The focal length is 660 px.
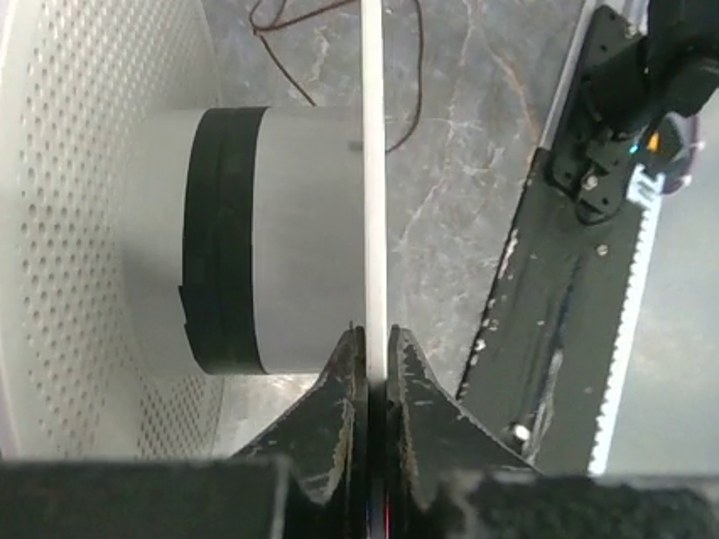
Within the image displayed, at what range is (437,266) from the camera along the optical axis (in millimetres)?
448

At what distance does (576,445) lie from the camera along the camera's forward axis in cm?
45.8

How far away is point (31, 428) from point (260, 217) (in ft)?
0.233

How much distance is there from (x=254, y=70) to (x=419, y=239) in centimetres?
15.4

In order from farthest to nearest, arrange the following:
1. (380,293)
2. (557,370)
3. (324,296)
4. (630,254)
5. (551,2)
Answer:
(551,2), (630,254), (557,370), (324,296), (380,293)

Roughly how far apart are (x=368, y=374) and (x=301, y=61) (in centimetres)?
36.3

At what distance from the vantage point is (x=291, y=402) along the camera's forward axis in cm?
38.5

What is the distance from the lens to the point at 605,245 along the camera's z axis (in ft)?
1.693

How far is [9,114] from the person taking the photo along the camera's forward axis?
11.4cm

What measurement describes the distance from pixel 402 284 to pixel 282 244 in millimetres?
270

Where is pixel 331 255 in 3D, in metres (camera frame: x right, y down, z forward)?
(-0.007, -0.003, 0.168)

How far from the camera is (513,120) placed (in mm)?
511

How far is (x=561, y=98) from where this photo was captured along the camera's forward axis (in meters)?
0.538

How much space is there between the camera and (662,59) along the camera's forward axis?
0.444m

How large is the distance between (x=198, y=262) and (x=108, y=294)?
22 mm

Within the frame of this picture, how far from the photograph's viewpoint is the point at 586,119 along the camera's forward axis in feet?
1.740

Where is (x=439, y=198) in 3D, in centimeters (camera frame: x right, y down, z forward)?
(5.6, -5.0, 46.2)

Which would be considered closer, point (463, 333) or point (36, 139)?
point (36, 139)

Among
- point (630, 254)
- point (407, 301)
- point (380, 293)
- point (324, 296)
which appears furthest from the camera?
point (630, 254)

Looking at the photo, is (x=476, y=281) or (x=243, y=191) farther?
(x=476, y=281)

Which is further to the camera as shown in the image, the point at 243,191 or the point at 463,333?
the point at 463,333

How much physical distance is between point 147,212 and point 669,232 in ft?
1.644

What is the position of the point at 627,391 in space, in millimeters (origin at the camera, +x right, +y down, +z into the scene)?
(202, 92, 491)
